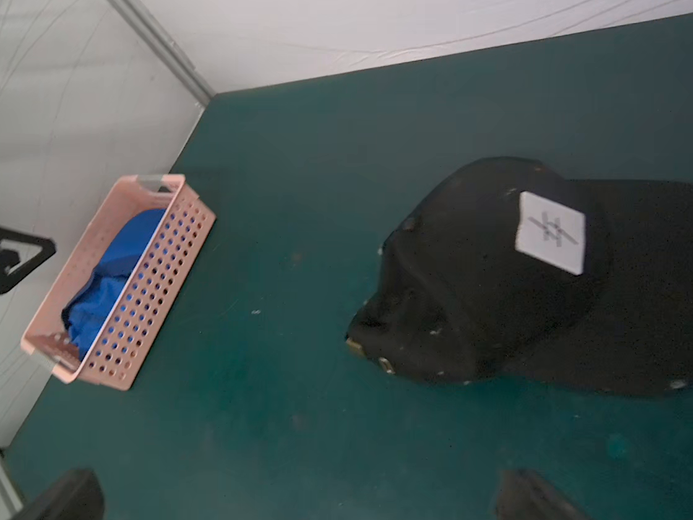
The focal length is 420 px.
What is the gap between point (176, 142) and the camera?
2.707ft

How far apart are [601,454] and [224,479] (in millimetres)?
323

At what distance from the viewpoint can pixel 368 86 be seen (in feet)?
2.069

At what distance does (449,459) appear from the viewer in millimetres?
341

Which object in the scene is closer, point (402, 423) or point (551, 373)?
point (551, 373)

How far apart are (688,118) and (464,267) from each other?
0.794 ft

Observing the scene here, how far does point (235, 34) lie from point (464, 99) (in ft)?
1.416

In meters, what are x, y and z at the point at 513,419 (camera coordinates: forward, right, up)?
(0.337, 0.123, -0.113)

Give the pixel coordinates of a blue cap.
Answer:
[114, 275]

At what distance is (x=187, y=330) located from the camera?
545 millimetres

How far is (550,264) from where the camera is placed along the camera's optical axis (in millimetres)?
314

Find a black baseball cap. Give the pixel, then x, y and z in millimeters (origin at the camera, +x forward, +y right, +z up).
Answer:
[552, 281], at (312, 139, -14)

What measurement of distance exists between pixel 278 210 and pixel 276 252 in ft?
0.228

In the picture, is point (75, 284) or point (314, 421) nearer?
point (314, 421)

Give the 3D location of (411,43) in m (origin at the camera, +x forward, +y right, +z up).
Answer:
(0.612, 0.087, 0.288)

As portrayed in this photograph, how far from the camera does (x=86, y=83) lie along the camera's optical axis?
675mm

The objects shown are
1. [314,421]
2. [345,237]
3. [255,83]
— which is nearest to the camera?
[314,421]

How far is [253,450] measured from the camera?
415 millimetres

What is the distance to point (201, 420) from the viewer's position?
461mm
